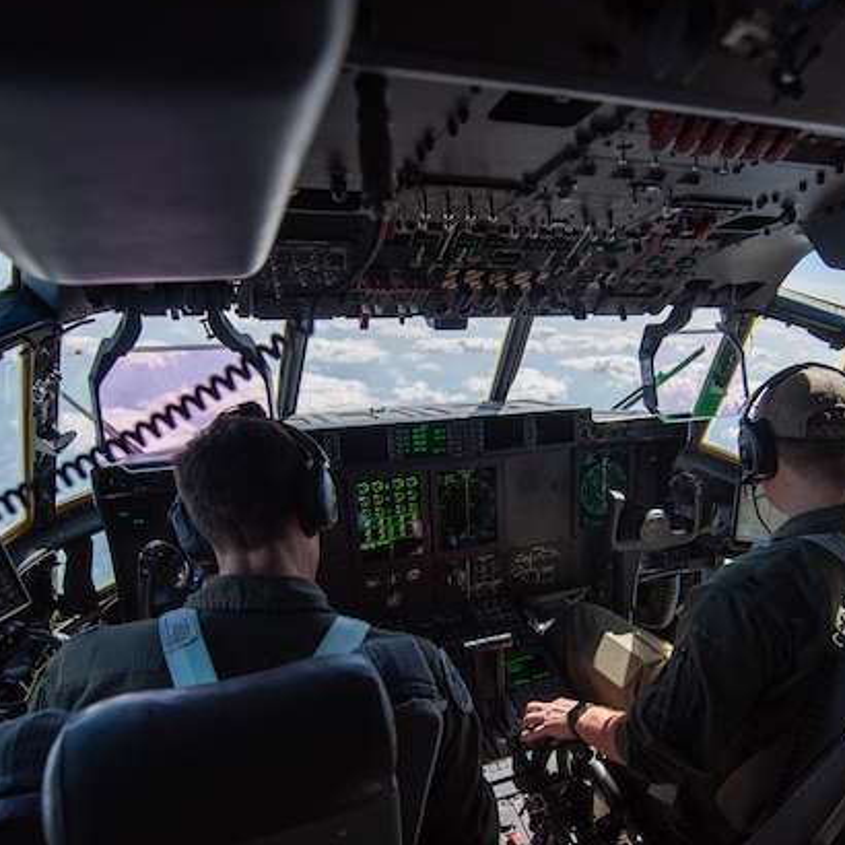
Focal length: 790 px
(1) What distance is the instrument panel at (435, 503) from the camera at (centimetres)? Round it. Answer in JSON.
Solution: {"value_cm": 186}
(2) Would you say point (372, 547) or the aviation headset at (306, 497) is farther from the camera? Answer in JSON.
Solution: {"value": "point (372, 547)"}
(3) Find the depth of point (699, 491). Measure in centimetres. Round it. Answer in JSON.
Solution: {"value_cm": 203}
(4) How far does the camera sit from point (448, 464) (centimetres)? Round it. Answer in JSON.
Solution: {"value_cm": 184}
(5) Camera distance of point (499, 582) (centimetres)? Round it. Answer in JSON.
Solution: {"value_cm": 203}
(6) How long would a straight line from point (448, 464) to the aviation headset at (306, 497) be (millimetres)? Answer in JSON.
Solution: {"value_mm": 852}
